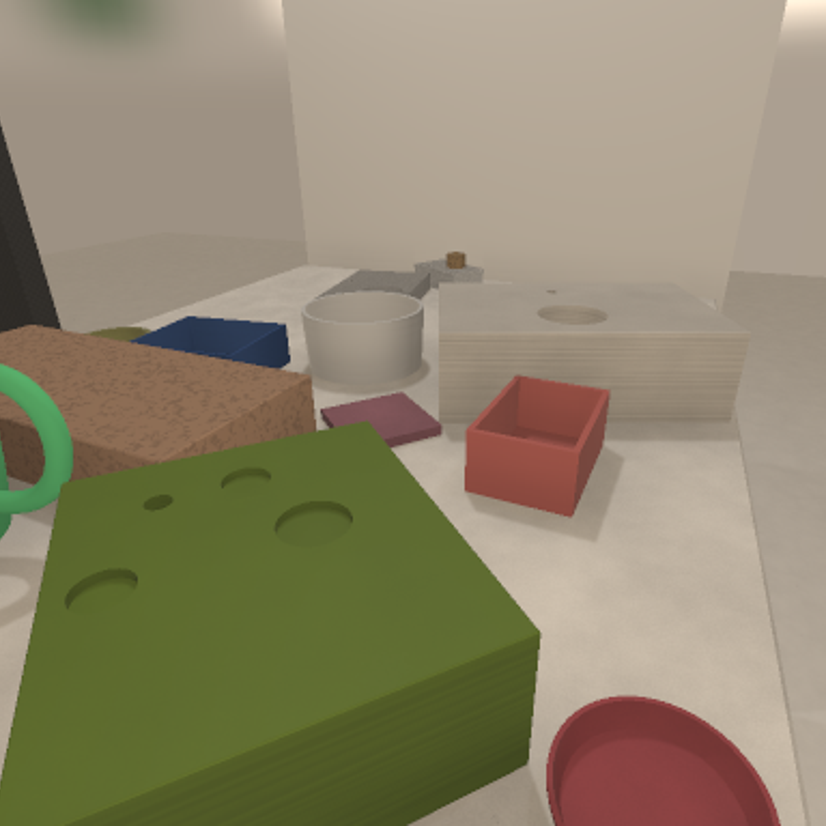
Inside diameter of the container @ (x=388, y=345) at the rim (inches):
3
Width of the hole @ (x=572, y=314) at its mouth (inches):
2
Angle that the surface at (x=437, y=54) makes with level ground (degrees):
90
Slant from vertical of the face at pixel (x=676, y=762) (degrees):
90
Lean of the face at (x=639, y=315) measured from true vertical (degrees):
90
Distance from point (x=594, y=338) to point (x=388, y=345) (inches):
6
